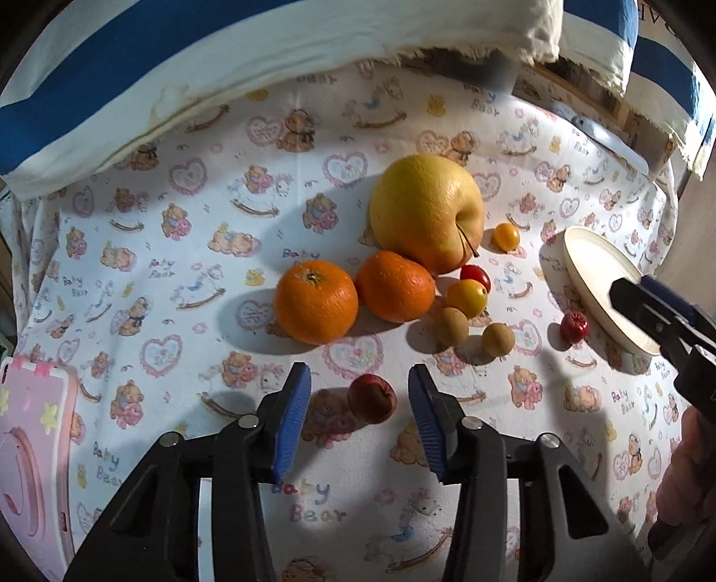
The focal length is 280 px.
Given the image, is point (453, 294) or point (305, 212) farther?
point (305, 212)

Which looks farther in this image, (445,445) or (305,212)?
(305,212)

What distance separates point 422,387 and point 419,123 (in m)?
0.18

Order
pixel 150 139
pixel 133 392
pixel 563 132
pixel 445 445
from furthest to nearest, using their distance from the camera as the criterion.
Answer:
1. pixel 563 132
2. pixel 133 392
3. pixel 150 139
4. pixel 445 445

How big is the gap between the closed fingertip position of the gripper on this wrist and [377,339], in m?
0.04

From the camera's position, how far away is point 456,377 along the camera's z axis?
0.16 metres

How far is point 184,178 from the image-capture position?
0.583ft

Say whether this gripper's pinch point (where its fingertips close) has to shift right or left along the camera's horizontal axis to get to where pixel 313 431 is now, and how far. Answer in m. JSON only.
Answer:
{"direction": "left", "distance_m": 0.023}

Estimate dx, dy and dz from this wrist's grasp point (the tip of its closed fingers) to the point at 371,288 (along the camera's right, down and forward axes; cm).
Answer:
(0.9, -4.1, 2.6)

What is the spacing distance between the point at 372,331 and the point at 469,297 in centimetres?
6.7

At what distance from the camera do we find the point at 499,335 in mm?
159

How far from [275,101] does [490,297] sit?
222 millimetres

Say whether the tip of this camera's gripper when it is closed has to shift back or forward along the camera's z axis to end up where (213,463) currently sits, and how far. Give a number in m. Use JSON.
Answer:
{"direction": "back", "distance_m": 0.075}

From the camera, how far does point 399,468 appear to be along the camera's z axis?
12.2cm

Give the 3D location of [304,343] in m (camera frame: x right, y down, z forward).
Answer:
(-0.032, 0.028, 0.166)

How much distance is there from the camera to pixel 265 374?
0.15 metres

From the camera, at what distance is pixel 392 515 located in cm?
10.5

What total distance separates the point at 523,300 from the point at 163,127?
0.28 metres

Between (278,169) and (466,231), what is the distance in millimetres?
150

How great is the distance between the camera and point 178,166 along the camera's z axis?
0.553ft

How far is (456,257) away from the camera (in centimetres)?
17.7

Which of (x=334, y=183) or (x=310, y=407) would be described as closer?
(x=310, y=407)

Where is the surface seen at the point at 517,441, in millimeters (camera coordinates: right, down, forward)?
(51, 45, 68)

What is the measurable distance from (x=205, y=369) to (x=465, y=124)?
0.842ft

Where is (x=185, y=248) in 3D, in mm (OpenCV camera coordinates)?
(-153, -44, 207)

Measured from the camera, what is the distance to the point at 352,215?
228 mm

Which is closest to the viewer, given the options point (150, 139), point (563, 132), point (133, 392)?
point (150, 139)
